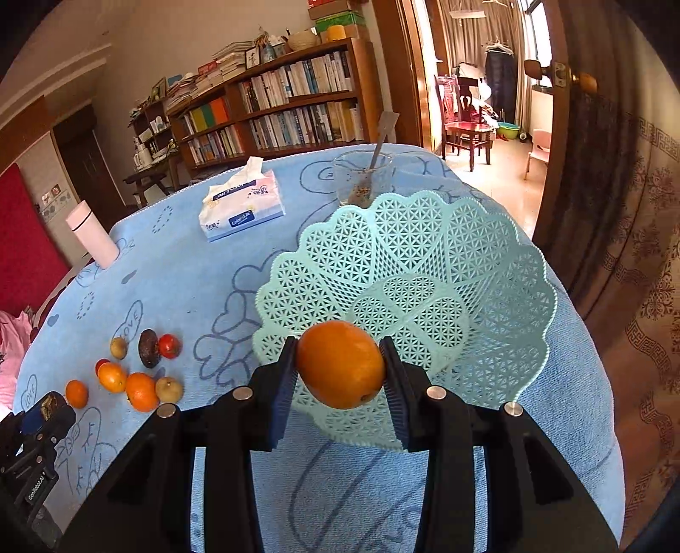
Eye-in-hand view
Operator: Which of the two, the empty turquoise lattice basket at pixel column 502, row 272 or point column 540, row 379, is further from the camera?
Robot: The empty turquoise lattice basket at pixel column 502, row 272
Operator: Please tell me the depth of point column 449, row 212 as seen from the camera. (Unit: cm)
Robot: 21.3 centimeters
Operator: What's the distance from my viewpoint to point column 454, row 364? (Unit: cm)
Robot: 17.1 centimeters
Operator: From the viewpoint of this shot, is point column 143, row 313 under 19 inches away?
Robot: Yes
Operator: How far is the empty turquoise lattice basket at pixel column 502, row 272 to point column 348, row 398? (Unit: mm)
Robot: 157 millimeters
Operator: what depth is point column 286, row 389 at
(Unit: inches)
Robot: 3.5 inches
